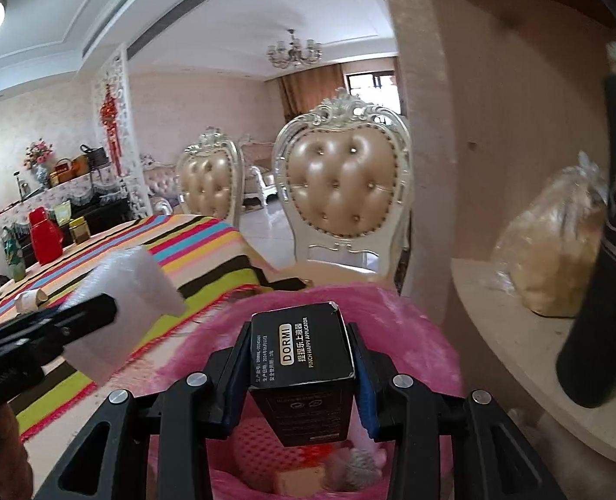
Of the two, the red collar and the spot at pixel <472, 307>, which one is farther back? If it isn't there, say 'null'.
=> null
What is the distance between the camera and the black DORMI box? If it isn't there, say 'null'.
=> Measured from the camera, the black DORMI box is 3.6 inches away.
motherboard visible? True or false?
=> false
